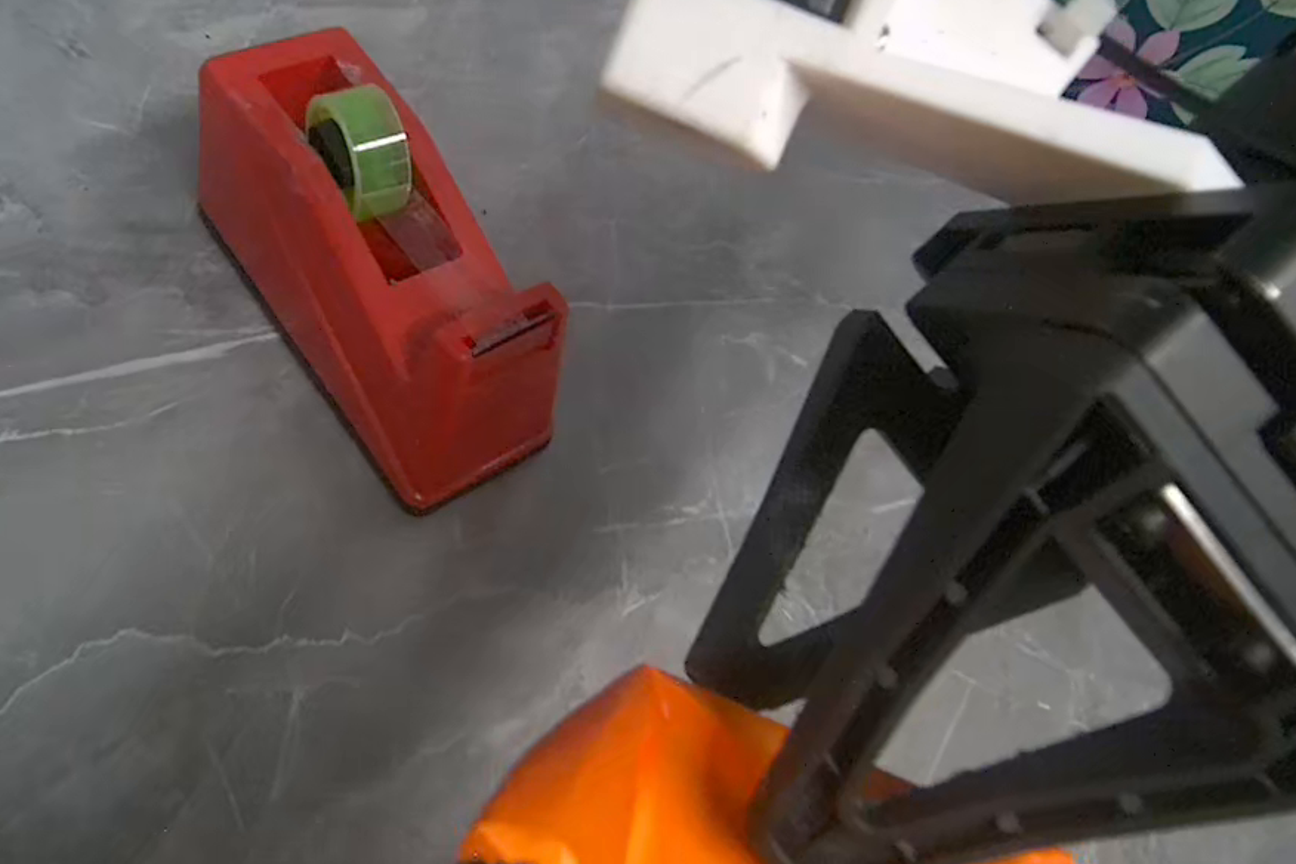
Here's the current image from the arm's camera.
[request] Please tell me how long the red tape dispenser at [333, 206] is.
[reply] 16.0 cm
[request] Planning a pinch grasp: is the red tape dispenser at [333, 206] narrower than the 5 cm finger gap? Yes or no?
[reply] No
